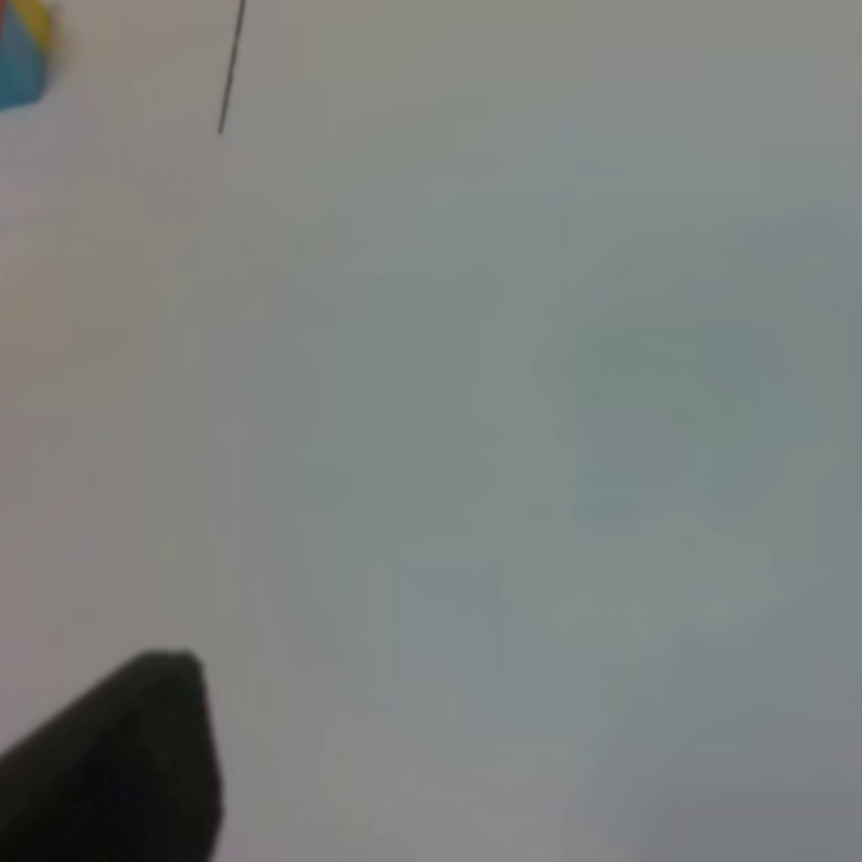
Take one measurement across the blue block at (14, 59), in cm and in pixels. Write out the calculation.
Physical size ≈ 4.8 cm
Edges: (14, 10), (14, 105)
Size in pixels = 105 - 10 = 95 px
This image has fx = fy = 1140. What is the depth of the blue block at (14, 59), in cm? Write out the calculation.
Distance = focal length · physical size / size in pixels = 1140 · 4.8 / 95 = 57.6 cm
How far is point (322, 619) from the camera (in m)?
0.399
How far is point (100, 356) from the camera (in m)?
0.487
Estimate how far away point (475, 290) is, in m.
0.488
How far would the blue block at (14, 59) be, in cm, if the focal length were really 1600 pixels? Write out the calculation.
Distance = focal length · physical size / size in pixels = 1600 · 4.8 / 95 = 80.8 cm
